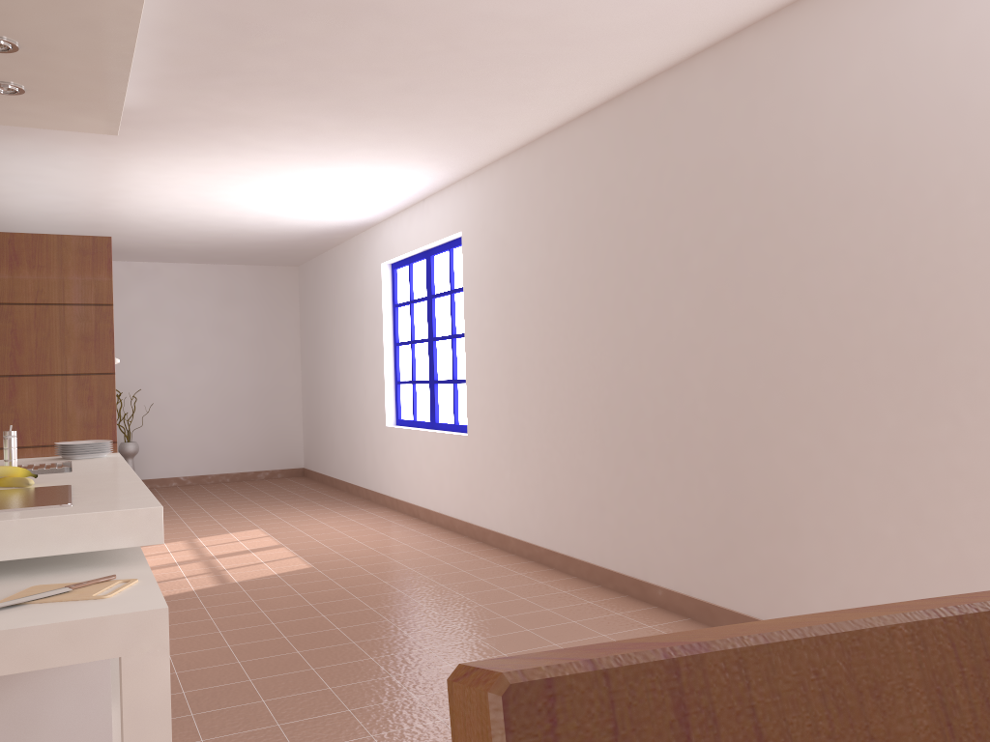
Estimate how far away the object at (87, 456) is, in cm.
397.0
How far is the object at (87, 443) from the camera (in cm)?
397.0
